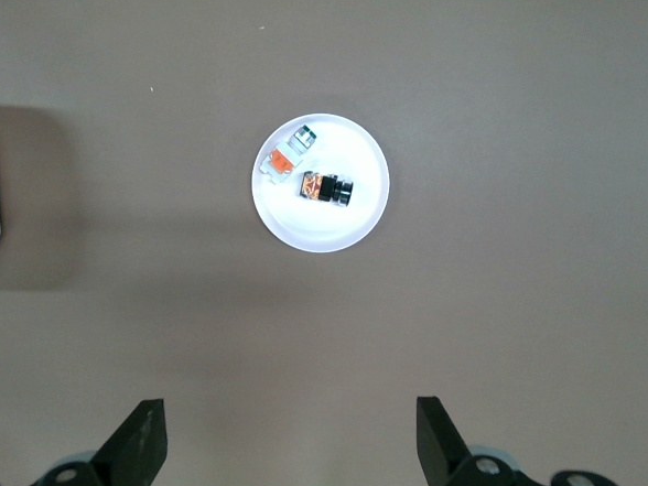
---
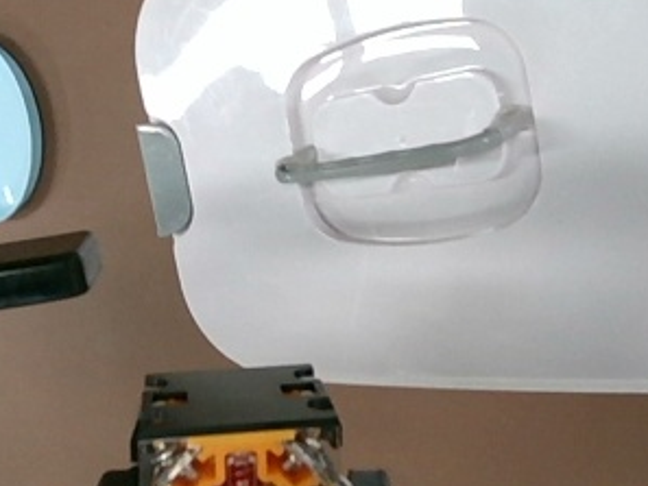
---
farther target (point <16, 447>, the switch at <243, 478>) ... Point <16, 447>
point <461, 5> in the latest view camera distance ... 0.352 m
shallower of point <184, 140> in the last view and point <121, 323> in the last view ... Point <184, 140> in the last view
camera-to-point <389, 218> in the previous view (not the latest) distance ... 0.597 m
